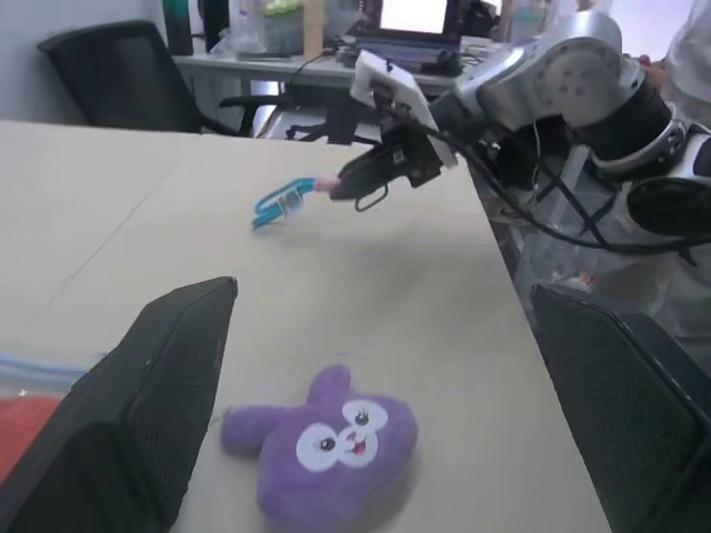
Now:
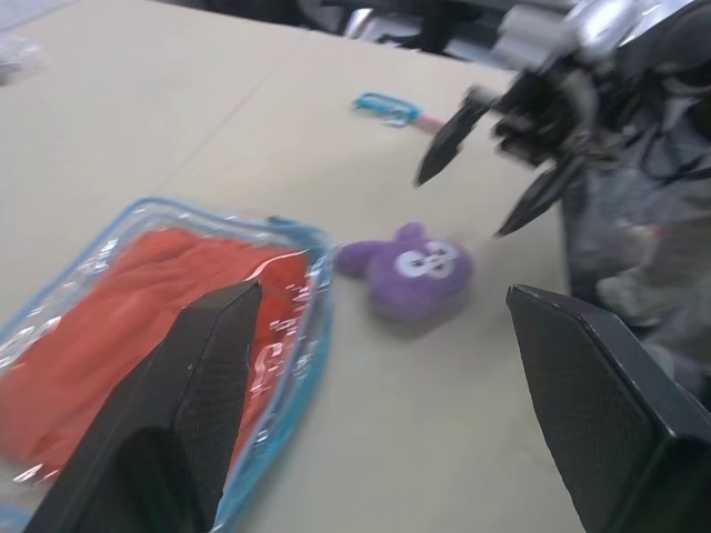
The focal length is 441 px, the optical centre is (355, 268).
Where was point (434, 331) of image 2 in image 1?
out of view
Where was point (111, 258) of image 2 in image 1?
out of view
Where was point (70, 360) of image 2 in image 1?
out of view
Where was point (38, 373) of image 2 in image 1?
out of view
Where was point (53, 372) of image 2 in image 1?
out of view
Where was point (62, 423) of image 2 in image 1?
out of view
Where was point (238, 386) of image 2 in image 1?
on the gripper
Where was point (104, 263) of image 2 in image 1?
out of view
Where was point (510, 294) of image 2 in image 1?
on the gripper
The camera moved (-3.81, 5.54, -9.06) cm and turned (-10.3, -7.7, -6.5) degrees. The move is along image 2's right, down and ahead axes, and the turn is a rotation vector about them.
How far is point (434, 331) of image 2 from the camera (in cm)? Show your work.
Same point in image 1: out of view, so can't triangulate
Depth by eye: about 34.0 cm
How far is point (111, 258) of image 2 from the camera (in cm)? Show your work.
Same point in image 1: out of view, so can't triangulate
Depth by eye: about 36.0 cm
